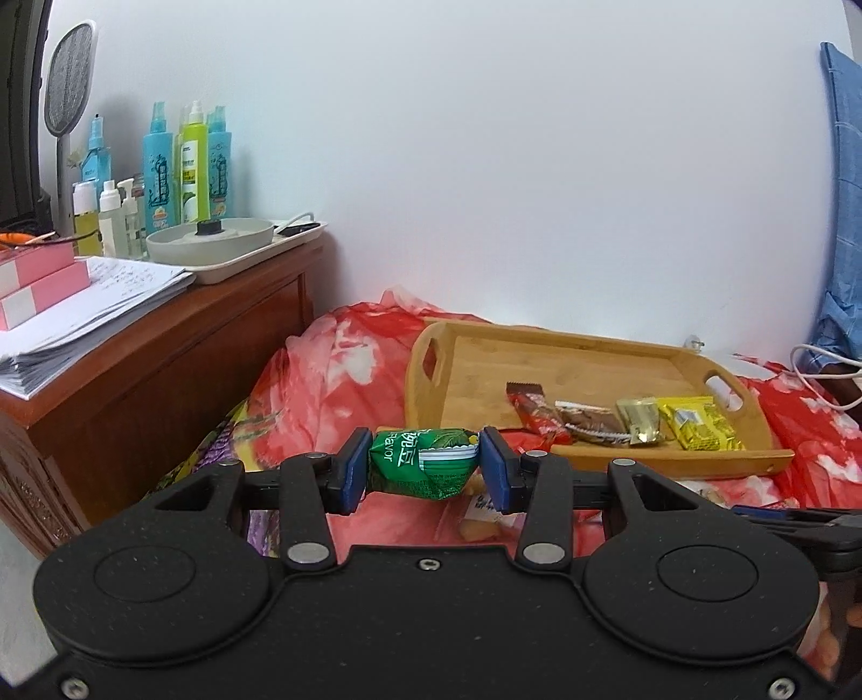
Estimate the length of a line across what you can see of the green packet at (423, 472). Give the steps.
Real size ≈ 2.5 cm
Edge pixels: (423, 429), (423, 498)
Apparent size = 498 − 429 = 69 px
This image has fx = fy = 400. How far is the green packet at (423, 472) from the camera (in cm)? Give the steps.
Distance = focal length × real size / apparent size = 400 × 2.5 / 69 = 14.5 cm
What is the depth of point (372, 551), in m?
0.062
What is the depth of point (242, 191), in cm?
62.6
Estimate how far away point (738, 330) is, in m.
0.589
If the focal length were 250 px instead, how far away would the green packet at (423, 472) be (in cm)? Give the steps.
Distance = focal length × real size / apparent size = 250 × 2.5 / 69 = 9.1 cm
